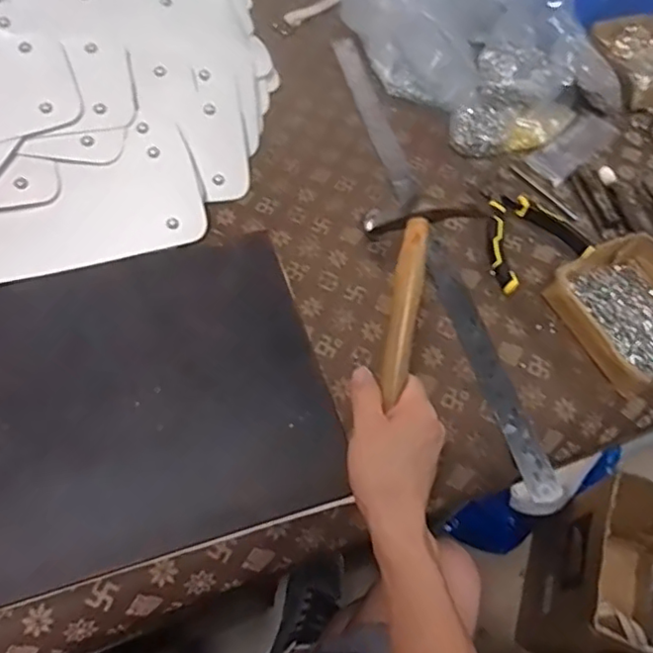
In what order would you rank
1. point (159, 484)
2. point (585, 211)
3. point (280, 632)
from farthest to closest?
point (280, 632) > point (585, 211) > point (159, 484)

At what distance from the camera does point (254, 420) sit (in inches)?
20.90

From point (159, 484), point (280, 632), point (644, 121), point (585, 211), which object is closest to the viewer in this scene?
point (159, 484)

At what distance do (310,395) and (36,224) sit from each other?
0.318 metres

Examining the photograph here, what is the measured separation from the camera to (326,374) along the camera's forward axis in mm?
565

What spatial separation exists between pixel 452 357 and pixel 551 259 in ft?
0.564

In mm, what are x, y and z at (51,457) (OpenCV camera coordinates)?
(-227, 109, 499)

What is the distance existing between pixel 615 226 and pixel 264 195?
0.389 metres

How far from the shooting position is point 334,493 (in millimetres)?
500

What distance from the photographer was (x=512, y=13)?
0.749m

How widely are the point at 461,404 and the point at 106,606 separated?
1.109 ft

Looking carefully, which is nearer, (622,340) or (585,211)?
(622,340)

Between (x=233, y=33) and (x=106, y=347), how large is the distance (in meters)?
0.425

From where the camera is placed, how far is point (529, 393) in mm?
570

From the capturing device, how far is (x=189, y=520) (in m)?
0.480

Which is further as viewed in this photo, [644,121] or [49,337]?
[644,121]

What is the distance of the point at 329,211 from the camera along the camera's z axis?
26.40 inches

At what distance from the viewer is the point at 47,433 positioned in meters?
0.510

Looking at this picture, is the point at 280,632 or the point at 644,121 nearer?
the point at 644,121

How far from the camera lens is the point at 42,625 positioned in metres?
0.440

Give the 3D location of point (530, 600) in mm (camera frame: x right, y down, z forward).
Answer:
(378, 506, 1122)

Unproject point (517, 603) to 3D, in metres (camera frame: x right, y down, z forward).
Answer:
(0.364, 0.526, 1.152)

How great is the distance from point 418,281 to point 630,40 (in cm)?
53.9
